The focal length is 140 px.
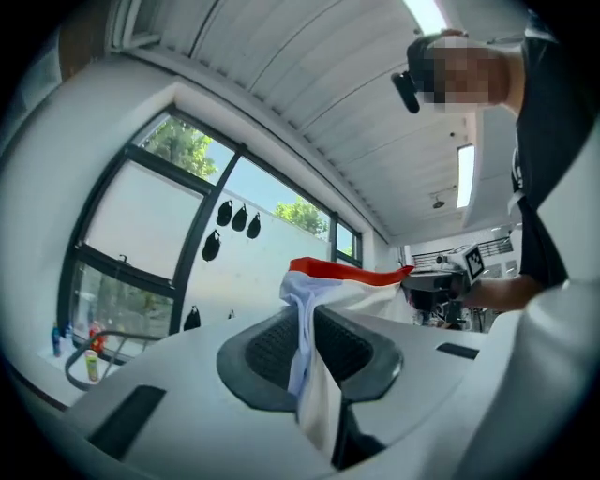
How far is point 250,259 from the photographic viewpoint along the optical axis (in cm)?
125.9

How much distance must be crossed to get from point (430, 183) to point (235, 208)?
265.5 cm

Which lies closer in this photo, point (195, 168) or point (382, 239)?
point (195, 168)

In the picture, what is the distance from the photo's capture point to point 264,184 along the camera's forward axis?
1.540 meters

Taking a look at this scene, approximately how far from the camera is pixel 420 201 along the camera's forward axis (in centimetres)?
202.7

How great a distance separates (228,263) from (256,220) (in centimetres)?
50.3

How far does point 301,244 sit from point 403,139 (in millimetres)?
1762

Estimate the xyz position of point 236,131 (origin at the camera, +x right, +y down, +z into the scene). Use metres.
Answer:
(-0.683, -1.096, 1.168)

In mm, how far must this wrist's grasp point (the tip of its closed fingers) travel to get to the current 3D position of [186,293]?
1196

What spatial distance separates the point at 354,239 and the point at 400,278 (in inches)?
108.24

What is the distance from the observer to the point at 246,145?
52.10 inches

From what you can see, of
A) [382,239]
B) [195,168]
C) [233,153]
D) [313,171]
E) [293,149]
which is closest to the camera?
[195,168]

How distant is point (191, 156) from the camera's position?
0.984 meters

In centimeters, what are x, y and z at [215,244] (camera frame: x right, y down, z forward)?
(-73.1, 4.9, 106.1)

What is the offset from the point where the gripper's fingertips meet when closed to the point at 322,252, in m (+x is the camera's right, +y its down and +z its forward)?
(0.256, 0.149, 1.863)

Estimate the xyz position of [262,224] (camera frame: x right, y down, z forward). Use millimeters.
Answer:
(-416, -142, 1419)

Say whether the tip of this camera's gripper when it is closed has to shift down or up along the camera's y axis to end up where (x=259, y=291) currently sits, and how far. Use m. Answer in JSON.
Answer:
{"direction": "down", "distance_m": 0.444}

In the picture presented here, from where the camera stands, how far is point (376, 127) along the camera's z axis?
120.6 centimetres

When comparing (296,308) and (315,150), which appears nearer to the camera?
(296,308)

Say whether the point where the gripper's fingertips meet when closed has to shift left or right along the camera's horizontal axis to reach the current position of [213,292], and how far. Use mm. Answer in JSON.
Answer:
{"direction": "left", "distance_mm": 728}

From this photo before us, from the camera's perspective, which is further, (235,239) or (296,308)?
(235,239)

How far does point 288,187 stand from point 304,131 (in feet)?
2.357

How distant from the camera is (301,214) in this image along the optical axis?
6.091 feet

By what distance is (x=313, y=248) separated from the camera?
6.142 feet

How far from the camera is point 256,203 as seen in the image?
4.640 feet

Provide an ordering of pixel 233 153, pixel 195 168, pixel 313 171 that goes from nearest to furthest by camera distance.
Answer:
1. pixel 195 168
2. pixel 233 153
3. pixel 313 171

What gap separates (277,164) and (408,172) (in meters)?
1.779
